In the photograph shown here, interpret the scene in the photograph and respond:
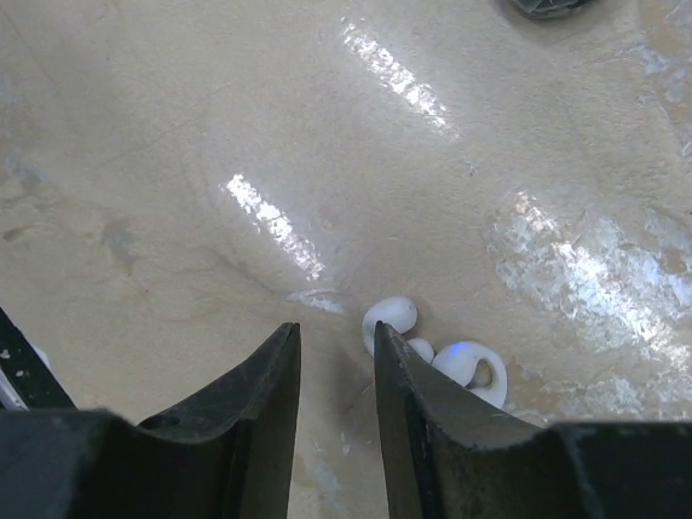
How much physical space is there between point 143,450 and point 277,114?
0.16 metres

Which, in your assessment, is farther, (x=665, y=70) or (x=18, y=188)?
(x=18, y=188)

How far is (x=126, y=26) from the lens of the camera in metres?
0.20

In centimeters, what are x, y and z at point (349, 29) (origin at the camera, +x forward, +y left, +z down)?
(17.6, -0.1, -8.4)

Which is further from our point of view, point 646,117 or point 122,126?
point 122,126

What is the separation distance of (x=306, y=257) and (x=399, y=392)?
0.10m

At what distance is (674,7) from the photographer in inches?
5.86

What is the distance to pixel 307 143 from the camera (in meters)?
0.18

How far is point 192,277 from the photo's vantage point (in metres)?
0.19

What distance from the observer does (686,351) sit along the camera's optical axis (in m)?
0.15

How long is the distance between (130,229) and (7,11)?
120 millimetres

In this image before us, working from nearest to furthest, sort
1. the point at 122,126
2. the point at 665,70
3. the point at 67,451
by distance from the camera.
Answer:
the point at 67,451 < the point at 665,70 < the point at 122,126

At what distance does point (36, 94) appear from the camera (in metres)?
0.21

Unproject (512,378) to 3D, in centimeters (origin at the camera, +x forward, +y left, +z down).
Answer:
(16.1, -5.7, 4.0)

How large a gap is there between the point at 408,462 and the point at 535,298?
10.3cm

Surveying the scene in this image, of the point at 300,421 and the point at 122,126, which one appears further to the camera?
the point at 122,126

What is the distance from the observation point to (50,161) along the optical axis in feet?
0.70

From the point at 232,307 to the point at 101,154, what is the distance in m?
0.09

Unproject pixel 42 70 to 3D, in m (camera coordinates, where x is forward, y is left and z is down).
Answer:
(0.213, 0.137, -0.085)

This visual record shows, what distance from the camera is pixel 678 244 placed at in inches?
5.85

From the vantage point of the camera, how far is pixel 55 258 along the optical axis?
21.2 centimetres

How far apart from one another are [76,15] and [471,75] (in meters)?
0.17

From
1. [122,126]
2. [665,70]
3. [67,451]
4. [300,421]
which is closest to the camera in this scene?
[67,451]
